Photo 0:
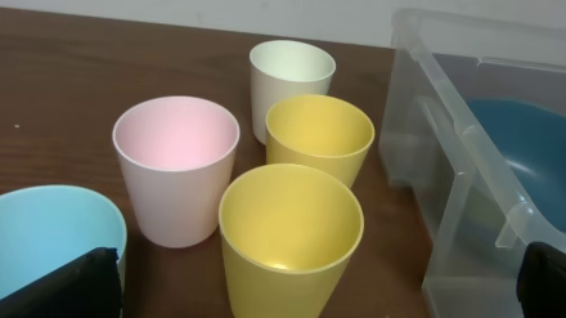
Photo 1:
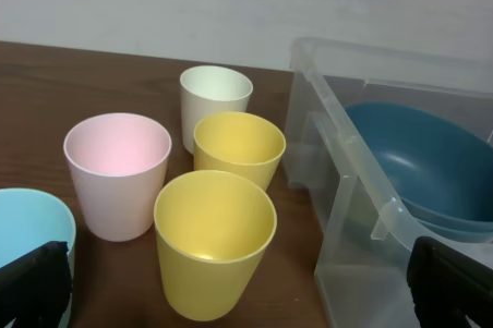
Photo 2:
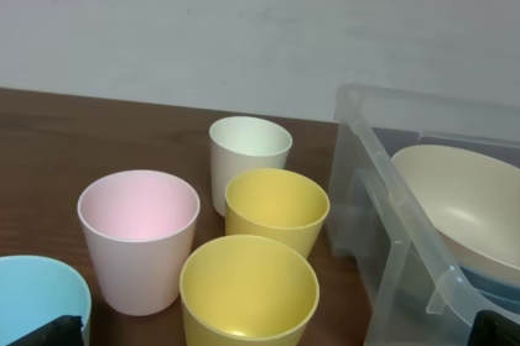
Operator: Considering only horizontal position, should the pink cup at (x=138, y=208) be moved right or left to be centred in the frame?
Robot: right
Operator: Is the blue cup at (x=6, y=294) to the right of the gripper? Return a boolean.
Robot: false
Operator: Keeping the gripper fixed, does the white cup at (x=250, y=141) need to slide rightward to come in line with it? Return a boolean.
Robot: true
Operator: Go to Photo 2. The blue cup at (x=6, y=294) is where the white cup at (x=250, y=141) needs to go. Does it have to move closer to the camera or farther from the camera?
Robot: closer
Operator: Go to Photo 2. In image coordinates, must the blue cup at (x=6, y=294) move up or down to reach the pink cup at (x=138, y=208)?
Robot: up
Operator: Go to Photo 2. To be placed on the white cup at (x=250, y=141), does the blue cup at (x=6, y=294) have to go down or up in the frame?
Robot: up
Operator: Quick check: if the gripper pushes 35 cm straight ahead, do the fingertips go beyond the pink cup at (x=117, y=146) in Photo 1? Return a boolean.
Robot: true
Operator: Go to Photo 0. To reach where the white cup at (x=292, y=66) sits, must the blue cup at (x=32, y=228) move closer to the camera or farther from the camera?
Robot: farther
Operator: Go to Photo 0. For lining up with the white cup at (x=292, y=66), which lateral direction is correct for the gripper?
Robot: left
